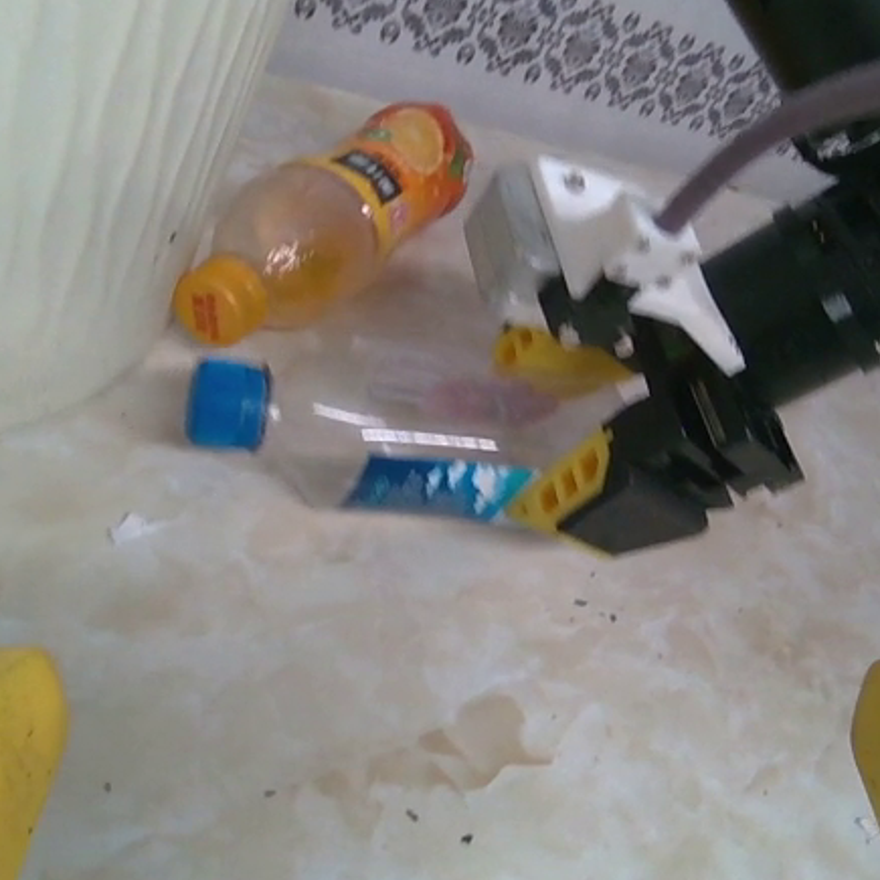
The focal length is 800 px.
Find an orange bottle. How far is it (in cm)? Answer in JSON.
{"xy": [328, 223], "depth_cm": 32.6}
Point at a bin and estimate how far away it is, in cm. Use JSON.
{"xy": [5, 154], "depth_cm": 17.9}
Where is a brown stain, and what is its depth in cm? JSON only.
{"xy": [468, 749], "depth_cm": 25.0}
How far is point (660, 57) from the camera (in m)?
0.619
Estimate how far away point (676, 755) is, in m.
0.281
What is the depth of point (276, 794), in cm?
21.7
